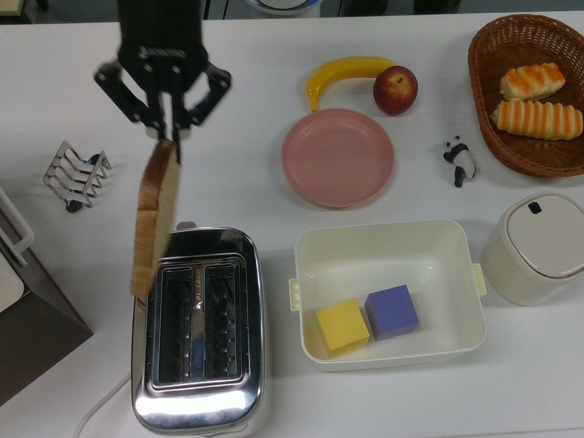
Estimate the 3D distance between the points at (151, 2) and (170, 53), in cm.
5.7
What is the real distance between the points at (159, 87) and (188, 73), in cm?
3.2
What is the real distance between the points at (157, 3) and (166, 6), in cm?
0.8
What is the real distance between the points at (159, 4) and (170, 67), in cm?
6.7
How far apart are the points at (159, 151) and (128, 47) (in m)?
0.109
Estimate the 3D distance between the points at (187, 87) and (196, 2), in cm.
8.2
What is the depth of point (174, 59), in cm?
51.5
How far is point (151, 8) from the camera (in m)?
0.464
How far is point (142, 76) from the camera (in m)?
0.512
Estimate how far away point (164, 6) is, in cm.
46.5
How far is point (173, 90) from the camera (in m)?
0.525
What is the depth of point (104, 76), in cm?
51.4
